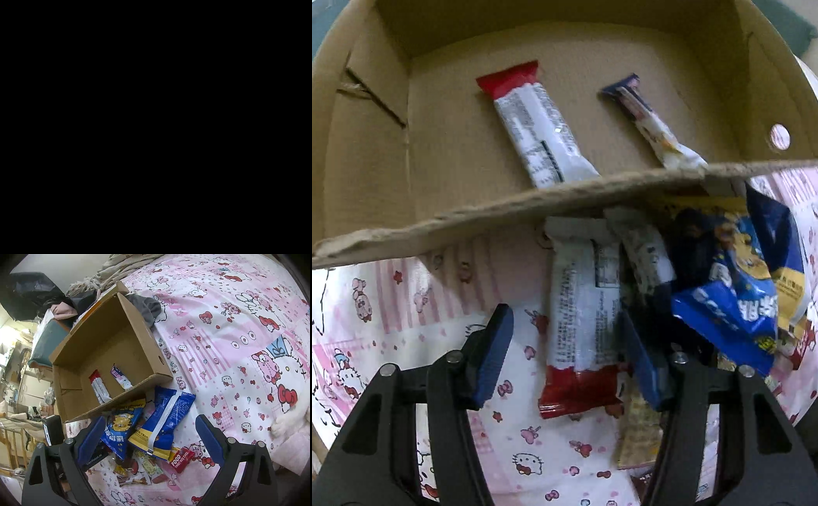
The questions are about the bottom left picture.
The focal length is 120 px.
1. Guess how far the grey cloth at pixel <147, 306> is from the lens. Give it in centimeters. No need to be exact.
27 cm
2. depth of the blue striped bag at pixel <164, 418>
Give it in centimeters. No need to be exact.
17 cm
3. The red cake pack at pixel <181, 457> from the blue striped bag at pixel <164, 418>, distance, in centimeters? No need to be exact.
7 cm
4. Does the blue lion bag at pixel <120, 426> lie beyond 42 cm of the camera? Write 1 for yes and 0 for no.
0
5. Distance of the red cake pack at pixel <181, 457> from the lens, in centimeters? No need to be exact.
15 cm
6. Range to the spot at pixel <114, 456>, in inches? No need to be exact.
9 in
